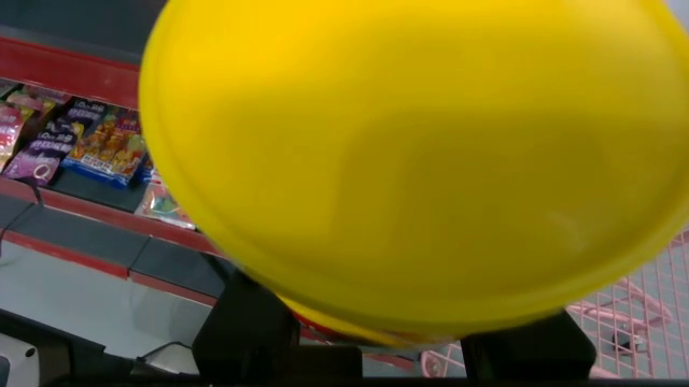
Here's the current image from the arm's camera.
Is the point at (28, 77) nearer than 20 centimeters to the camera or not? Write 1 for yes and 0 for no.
0
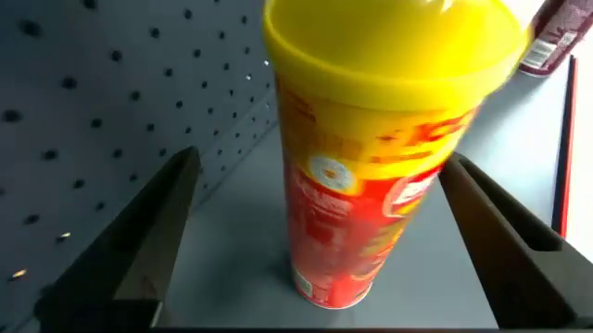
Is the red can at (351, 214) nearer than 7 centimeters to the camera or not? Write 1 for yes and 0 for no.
0
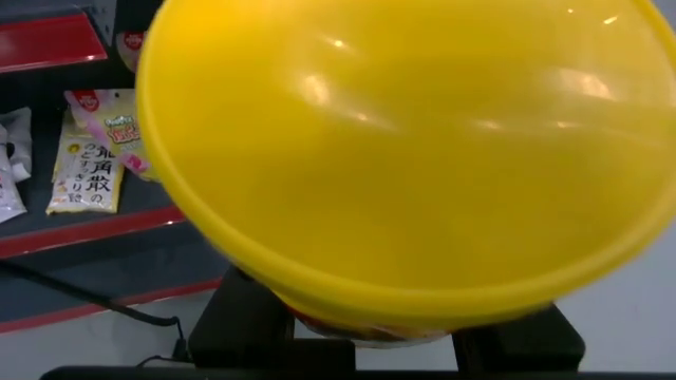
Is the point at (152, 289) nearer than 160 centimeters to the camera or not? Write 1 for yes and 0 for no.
1
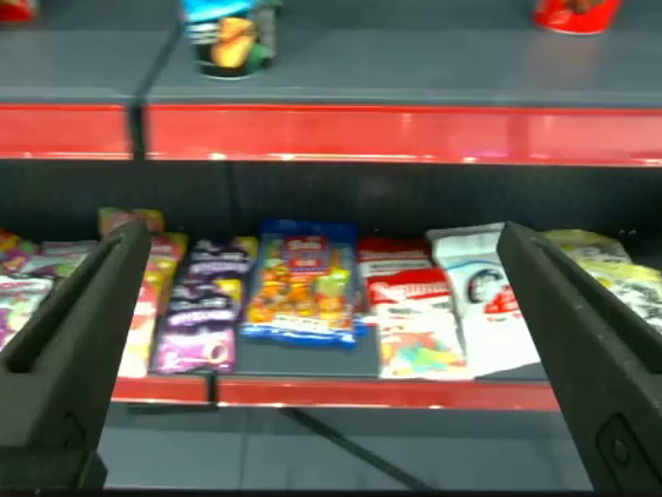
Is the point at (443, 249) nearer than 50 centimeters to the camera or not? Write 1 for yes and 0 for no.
0
